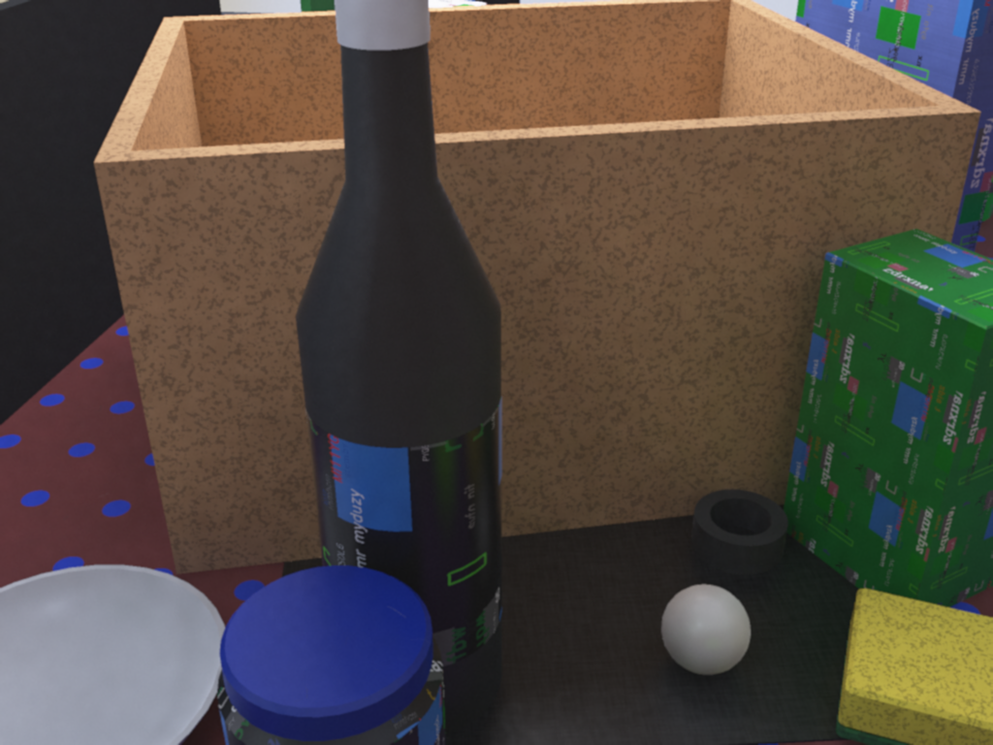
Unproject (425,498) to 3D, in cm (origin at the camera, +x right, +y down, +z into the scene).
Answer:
(-2.6, 4.6, 38.6)

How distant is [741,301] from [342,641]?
270mm

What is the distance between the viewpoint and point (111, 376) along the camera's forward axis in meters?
0.721

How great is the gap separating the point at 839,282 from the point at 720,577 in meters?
0.162

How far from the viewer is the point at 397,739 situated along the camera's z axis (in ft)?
1.137

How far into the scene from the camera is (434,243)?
0.357 m

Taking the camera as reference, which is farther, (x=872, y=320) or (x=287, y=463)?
(x=287, y=463)

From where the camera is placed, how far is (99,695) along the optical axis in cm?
46.7

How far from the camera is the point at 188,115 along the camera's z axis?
661mm

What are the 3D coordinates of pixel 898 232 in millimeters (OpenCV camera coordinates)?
(198, -69, 516)

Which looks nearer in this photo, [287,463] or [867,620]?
[867,620]

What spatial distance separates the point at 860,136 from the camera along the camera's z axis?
1.598ft

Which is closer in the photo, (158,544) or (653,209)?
(653,209)

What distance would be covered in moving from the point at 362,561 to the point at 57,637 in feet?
0.609

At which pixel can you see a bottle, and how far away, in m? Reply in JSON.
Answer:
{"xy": [406, 361], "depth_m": 0.357}

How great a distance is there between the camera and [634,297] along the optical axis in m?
0.508

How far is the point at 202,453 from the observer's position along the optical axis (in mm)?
509

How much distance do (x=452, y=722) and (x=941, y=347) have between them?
263 millimetres

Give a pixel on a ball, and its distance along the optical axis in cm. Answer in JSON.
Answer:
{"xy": [706, 630], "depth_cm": 45.8}
